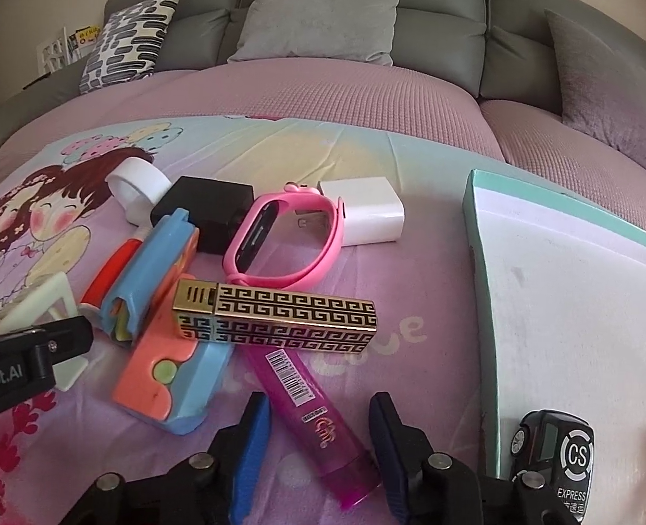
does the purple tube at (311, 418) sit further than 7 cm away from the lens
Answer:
yes
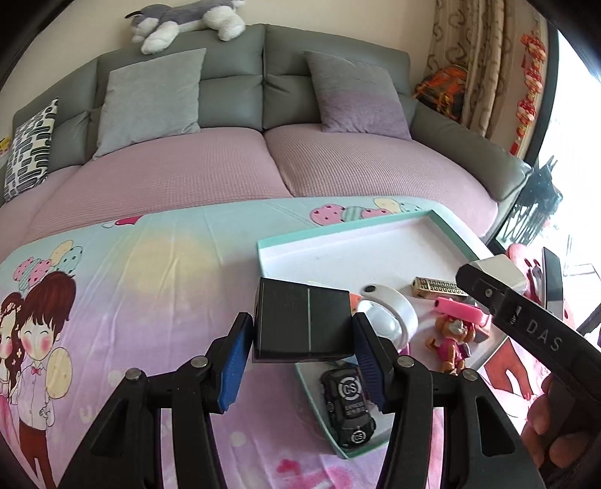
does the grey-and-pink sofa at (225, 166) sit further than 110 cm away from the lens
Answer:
no
